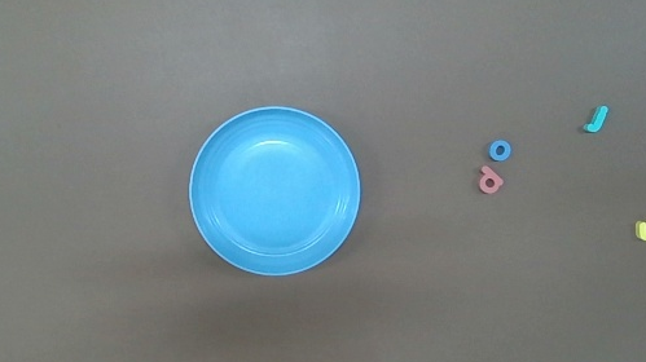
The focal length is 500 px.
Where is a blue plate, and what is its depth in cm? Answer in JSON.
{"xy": [275, 190], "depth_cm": 59.8}
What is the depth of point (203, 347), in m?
0.633
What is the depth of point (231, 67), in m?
0.583
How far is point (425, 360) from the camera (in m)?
0.634
